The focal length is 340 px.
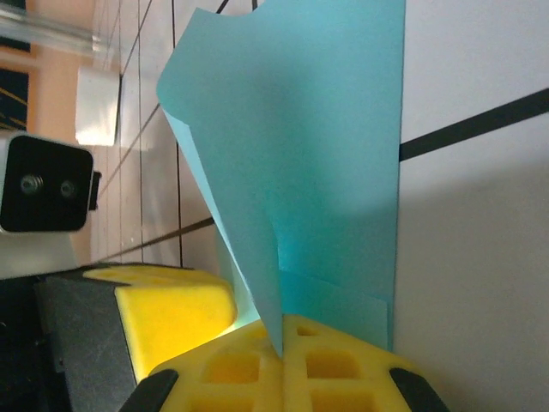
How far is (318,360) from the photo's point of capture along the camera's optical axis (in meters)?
0.07

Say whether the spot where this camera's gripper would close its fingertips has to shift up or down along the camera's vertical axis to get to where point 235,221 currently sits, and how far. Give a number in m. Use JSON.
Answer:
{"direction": "up", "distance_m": 0.031}

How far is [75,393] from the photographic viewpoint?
11.9 cm

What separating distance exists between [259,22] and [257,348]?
10.9cm

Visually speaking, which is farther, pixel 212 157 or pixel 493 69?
pixel 212 157

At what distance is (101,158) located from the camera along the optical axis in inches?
20.45

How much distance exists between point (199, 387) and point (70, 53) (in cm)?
86.8

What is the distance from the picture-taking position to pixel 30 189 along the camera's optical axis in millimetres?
145

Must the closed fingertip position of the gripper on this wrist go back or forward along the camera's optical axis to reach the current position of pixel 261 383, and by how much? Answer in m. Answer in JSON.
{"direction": "back", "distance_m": 0.033}

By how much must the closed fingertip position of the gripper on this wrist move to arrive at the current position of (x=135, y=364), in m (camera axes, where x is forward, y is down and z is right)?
(0.015, 0.015, -0.047)

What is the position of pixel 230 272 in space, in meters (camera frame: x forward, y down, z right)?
(0.147, 0.027, -0.019)

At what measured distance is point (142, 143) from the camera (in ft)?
0.96

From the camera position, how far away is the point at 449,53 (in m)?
0.07

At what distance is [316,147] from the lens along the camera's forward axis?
0.328 feet

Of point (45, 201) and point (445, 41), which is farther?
point (45, 201)

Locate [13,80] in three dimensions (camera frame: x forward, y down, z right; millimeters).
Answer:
(660, -254, -513)

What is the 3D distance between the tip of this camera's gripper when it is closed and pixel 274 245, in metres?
0.03

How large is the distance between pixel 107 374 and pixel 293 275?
0.07 metres

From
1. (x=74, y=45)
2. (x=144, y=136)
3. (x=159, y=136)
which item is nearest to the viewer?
(x=159, y=136)

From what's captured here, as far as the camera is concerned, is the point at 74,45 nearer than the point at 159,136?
No

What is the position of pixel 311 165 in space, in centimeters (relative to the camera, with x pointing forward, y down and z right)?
(10.2, -1.3, 1.1)

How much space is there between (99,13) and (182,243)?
0.60 meters

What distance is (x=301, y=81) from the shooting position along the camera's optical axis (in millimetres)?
106

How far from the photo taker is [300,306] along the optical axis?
0.10 metres

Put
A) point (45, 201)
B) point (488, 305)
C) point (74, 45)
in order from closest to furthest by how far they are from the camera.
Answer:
point (488, 305)
point (45, 201)
point (74, 45)

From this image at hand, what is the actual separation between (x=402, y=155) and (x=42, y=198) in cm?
15.1
